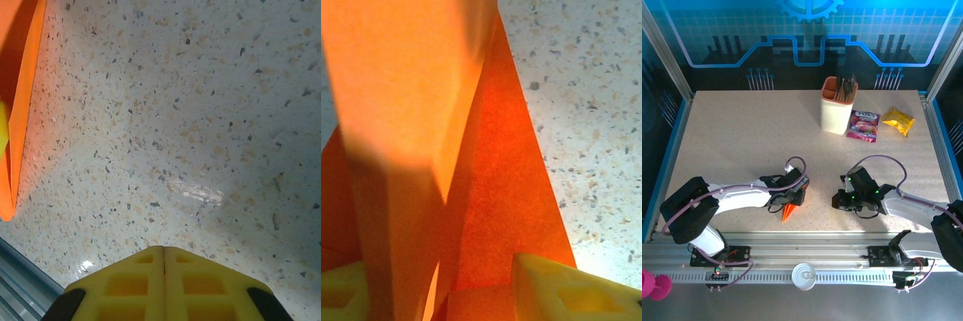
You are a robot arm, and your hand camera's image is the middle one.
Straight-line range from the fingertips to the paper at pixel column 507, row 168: 4 centimeters.
